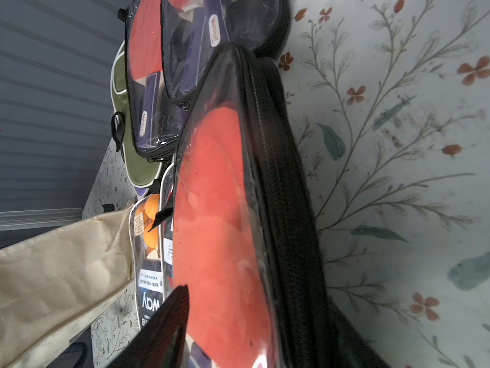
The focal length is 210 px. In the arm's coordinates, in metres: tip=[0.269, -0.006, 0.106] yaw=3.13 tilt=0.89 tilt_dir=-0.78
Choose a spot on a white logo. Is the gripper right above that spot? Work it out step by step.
White logo: at (214, 27)
Spot straight below the gripper: (251, 298)
Error right in the picture ≈ -0.092 m
Error up in the picture ≈ 0.210 m
Picture right, in the arm's axes = (cos(yaw), sin(yaw)) = (cos(3.13), sin(3.13)) = (-1.000, 0.012)
Picture up, in the arm's axes = (-sin(yaw), cos(yaw)) = (-0.012, -1.000)
Move = error right * picture right + error up * picture up = -0.092 * (-1.000, 0.012) + 0.210 * (-0.012, -1.000) = (0.089, -0.211) m
Target = tip + move = (0.269, -0.006) + (0.089, -0.211) = (0.358, -0.217) m
Distance to move = sqrt(0.089^2 + (-0.211)^2) = 0.229 m
Lined up (within 0.02 m)? 0.229 >= 0.02, so no
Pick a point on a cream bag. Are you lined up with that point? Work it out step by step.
Cream bag: at (41, 286)
Spot straight below the gripper: (251, 298)
Error right in the picture ≈ -0.389 m
Error up in the picture ≈ -0.078 m (as if seen from straight overhead; perspective puts the point's pixel above the landing spot)
Picture right, in the arm's axes = (cos(yaw), sin(yaw)) = (cos(3.13), sin(3.13)) = (-1.000, 0.012)
Picture up, in the arm's axes = (-sin(yaw), cos(yaw)) = (-0.012, -1.000)
Move = error right * picture right + error up * picture up = -0.389 * (-1.000, 0.012) + (-0.078) * (-0.012, -1.000) = (0.390, 0.073) m
Target = tip + move = (0.269, -0.006) + (0.390, 0.073) = (0.659, 0.067) m
Distance to move = sqrt(0.390^2 + 0.073^2) = 0.397 m
Lined up (within 0.02 m)? 0.397 >= 0.02, so no
